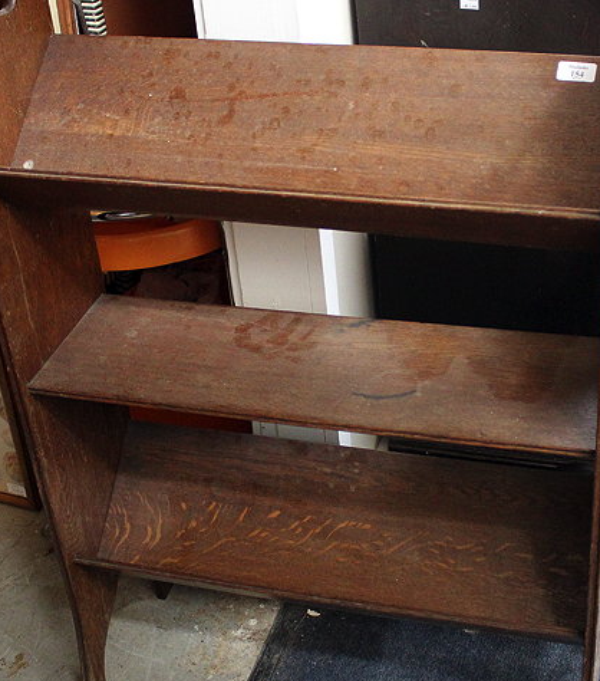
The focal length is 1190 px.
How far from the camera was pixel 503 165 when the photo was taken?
157 centimetres

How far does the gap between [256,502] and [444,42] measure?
886 mm

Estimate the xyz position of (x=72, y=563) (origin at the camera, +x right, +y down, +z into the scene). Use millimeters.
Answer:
(-389, 382, 2023)

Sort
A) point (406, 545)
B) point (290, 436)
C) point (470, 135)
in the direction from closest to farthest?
point (470, 135) → point (406, 545) → point (290, 436)

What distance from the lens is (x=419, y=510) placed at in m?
2.00

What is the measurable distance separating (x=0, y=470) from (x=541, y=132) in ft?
5.19

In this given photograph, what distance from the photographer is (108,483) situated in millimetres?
2125

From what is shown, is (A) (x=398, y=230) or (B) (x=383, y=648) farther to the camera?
(B) (x=383, y=648)

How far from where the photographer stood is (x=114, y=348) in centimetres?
190

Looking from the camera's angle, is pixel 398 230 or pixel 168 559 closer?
pixel 398 230

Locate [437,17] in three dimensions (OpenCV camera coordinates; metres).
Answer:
(0.24, -0.57, 2.14)

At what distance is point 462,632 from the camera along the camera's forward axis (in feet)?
7.37

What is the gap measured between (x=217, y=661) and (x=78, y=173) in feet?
3.35

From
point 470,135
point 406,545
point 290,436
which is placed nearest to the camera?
point 470,135

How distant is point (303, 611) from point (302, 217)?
978 mm

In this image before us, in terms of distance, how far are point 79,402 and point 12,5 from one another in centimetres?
65

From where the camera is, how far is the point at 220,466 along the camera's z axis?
2141 mm

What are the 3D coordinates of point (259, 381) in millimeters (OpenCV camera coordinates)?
(-62, 62, 1791)

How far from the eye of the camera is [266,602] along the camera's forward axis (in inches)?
93.0

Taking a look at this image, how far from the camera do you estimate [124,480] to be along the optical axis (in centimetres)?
215

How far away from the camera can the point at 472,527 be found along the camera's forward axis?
196cm

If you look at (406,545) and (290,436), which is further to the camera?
(290,436)

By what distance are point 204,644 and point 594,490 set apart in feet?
3.17
